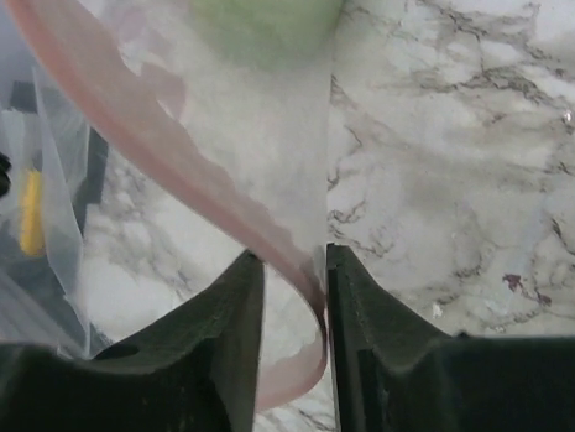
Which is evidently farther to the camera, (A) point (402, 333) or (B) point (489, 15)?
(B) point (489, 15)

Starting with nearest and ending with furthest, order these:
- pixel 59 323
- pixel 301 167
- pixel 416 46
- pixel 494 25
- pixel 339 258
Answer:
pixel 339 258 → pixel 494 25 → pixel 416 46 → pixel 301 167 → pixel 59 323

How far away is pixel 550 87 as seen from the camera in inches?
9.10

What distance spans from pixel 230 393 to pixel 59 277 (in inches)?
19.32

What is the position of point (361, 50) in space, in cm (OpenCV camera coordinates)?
(4.7, -10.4, 29.7)

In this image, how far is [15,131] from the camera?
1.609 feet

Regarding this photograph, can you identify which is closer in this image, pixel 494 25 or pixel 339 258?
pixel 339 258

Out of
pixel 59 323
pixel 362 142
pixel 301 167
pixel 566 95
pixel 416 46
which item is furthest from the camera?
pixel 59 323

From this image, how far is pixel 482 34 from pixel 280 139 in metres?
0.15

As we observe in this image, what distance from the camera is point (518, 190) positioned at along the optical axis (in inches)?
9.56

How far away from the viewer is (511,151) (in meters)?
0.24

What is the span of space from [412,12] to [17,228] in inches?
16.60

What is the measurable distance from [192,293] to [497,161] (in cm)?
25.8

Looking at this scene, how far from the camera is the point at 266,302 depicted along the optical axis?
0.35 meters

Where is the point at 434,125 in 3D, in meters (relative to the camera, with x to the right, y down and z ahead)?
(0.084, -0.051, 0.270)

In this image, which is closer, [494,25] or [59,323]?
[494,25]

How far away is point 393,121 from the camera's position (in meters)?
0.28

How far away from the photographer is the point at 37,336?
22.14 inches

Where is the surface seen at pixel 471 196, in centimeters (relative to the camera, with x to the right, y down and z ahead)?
(10.0, -1.1, 25.8)

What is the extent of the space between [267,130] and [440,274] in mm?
154

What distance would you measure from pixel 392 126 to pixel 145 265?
25.9 centimetres

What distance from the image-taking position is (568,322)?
0.23 meters

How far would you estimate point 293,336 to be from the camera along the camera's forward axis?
336 mm
